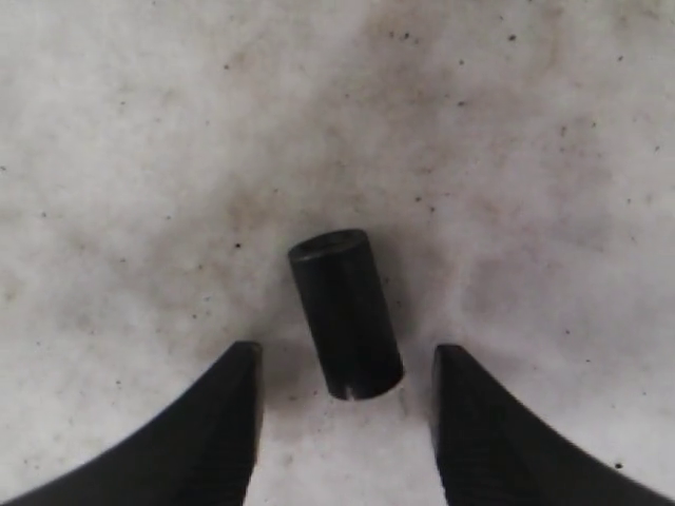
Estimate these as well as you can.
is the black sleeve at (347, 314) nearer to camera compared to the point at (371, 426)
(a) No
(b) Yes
(b) Yes
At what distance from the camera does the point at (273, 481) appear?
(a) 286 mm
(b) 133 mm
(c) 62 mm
(b) 133 mm
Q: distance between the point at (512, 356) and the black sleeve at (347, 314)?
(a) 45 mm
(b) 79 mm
(a) 45 mm
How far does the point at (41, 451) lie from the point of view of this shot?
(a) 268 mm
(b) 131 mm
(b) 131 mm
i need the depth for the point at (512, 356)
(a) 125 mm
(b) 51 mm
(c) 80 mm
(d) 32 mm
(a) 125 mm
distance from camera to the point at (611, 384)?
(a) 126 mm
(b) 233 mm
(a) 126 mm
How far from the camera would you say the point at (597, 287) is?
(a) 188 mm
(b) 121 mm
(b) 121 mm
